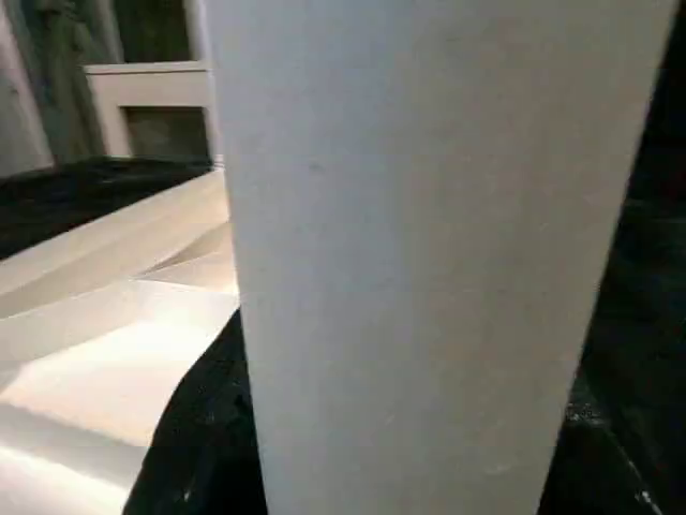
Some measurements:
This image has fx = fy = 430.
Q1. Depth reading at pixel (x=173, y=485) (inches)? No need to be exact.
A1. 2 inches.

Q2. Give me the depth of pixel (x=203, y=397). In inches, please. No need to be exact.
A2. 3 inches.

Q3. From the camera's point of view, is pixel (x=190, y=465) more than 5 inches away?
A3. Nope.

